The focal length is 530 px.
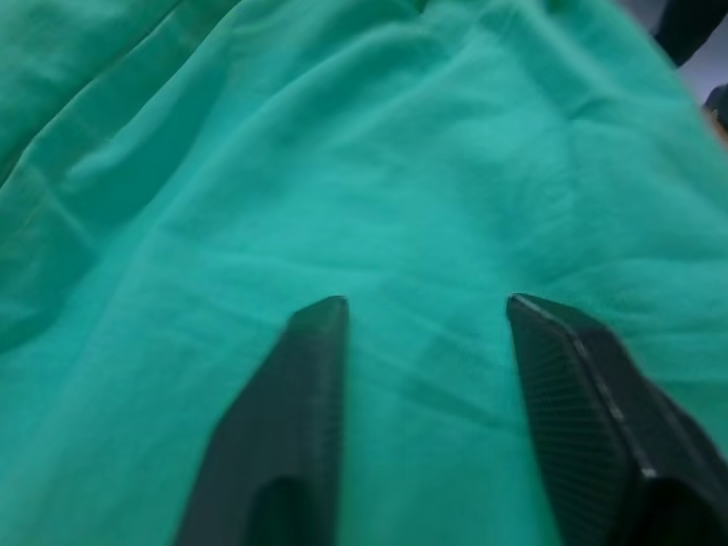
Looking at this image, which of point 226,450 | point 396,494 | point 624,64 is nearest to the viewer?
point 226,450

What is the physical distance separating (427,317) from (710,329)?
4.9 centimetres

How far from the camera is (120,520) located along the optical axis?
0.079 meters

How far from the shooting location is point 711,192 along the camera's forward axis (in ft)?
0.327

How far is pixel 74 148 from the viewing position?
0.115 meters

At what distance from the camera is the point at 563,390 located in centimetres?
7.4

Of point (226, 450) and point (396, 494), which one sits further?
point (396, 494)

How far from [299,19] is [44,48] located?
0.212 feet

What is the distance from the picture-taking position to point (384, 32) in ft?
0.477

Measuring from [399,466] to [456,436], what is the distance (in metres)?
0.012

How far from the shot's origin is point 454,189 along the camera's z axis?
0.398ft

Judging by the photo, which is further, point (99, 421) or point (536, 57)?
point (536, 57)

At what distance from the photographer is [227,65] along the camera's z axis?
13.9 centimetres

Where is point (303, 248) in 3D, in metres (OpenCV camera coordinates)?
(-0.013, -0.005, 0.112)

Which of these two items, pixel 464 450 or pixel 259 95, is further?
pixel 259 95

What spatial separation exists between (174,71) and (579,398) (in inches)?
4.77

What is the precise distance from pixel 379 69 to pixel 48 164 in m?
0.083

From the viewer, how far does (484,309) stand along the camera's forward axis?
0.105 m

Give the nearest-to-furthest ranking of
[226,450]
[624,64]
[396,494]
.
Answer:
[226,450], [396,494], [624,64]

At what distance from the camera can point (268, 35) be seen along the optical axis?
144 millimetres

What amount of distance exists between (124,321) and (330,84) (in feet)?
0.253

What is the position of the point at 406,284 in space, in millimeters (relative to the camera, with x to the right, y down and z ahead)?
(9, 2, 108)

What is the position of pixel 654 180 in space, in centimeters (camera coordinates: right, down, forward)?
(5.8, -1.8, 10.3)
